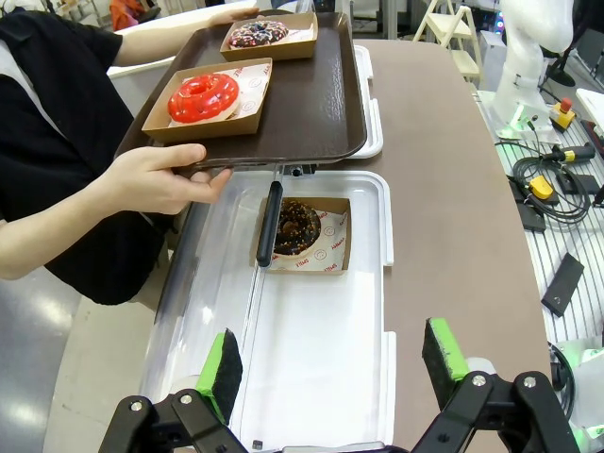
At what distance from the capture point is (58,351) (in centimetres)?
135.4

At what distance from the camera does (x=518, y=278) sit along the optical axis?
0.458 metres

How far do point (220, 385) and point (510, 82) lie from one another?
3.283 ft

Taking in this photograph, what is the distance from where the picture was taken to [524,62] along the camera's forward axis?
685 millimetres

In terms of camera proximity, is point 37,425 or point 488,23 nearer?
point 37,425

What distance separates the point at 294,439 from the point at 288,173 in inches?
16.14

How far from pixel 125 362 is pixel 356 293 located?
130.9 cm

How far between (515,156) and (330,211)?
61.8 centimetres

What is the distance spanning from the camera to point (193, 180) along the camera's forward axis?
1.154 ft

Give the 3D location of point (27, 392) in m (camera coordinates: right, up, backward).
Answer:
(-1.425, -0.837, -1.218)

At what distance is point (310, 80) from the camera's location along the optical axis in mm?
419

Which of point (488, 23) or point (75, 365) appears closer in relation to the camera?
point (75, 365)

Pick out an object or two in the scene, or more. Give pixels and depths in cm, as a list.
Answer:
- chocolate donut (299,227): 51.4 cm
- red donut (203,97): 36.1 cm

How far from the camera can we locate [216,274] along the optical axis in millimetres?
502

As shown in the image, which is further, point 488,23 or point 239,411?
point 488,23

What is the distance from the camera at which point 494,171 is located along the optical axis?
58.3 cm

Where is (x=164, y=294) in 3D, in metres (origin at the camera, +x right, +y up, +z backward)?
(-0.199, -0.092, -0.465)

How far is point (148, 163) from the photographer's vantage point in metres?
0.319
